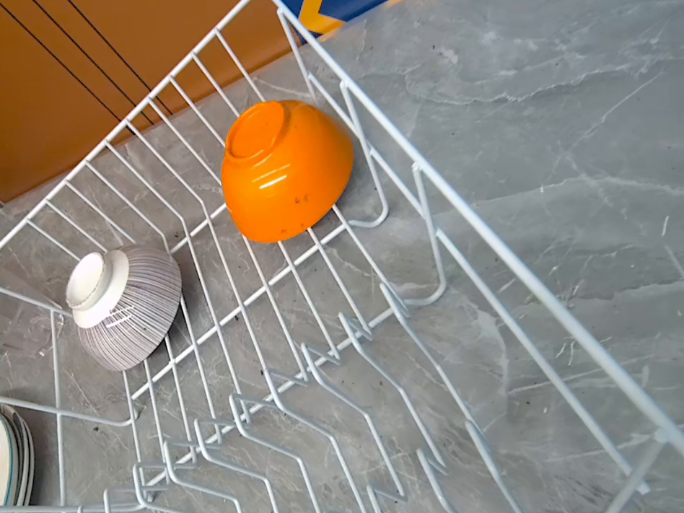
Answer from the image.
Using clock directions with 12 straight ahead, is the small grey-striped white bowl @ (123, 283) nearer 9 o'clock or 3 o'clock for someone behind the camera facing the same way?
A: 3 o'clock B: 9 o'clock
B
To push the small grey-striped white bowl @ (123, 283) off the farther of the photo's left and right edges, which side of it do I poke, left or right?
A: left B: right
A
